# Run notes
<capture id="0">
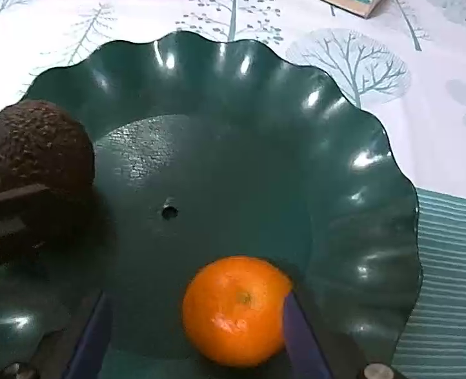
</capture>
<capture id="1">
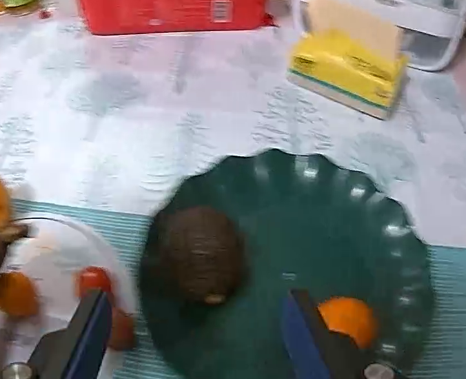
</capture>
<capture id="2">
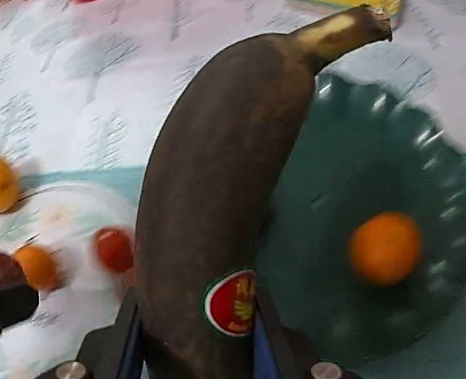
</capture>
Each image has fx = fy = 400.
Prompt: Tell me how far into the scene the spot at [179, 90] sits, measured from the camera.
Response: 381 mm

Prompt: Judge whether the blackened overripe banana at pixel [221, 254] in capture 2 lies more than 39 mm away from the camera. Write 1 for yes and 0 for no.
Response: 1

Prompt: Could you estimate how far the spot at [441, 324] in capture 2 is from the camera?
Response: 233 mm

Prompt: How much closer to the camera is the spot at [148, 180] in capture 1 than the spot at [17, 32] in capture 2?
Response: 131 mm

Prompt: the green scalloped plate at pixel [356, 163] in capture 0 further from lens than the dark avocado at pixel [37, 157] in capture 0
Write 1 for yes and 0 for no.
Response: 1

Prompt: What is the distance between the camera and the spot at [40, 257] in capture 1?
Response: 316 mm

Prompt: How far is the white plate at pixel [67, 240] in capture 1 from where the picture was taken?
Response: 329 mm

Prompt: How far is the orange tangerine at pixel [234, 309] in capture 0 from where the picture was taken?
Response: 142 mm

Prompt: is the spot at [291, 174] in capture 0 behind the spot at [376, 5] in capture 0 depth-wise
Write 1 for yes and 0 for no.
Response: 0

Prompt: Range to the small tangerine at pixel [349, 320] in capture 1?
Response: 255 mm

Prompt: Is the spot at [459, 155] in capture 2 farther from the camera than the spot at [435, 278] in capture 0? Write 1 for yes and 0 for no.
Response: 1

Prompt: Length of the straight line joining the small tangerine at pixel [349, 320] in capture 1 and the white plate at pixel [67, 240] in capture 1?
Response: 246 mm

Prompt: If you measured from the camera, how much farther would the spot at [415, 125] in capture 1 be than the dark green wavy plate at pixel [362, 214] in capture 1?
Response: 112 mm

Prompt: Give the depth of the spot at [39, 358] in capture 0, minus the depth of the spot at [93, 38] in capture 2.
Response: -381 mm

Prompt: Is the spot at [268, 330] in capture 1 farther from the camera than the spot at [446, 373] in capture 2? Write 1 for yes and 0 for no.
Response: 1

